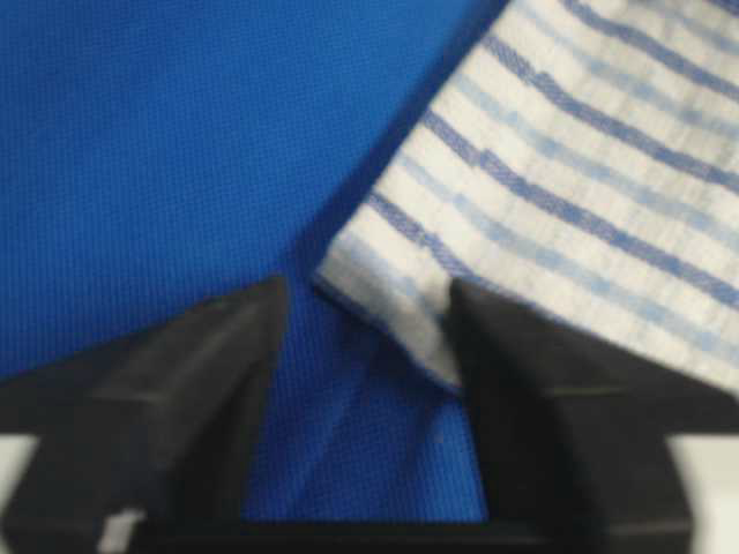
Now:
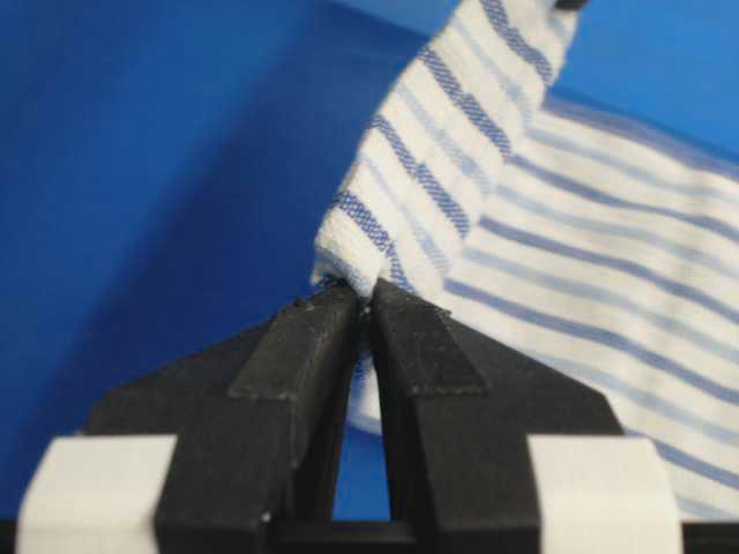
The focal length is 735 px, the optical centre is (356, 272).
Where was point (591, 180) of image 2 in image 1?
out of view
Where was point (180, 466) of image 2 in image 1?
on the gripper
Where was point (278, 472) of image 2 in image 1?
on the gripper
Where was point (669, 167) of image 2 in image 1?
out of view
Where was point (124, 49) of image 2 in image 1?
out of view
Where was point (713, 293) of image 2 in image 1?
out of view
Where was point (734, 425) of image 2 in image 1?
out of view
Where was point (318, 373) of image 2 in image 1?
on the gripper
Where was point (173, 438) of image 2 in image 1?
on the gripper
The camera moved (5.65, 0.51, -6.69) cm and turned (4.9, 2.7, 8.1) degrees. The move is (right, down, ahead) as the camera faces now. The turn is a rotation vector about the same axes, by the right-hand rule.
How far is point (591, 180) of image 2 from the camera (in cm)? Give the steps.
In image 1: out of view, so can't triangulate
Estimated depth ≈ 25.4 cm
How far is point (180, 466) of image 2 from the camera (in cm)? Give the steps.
In image 1: it moves with the camera, so can't triangulate
Estimated depth ≈ 7.4 cm
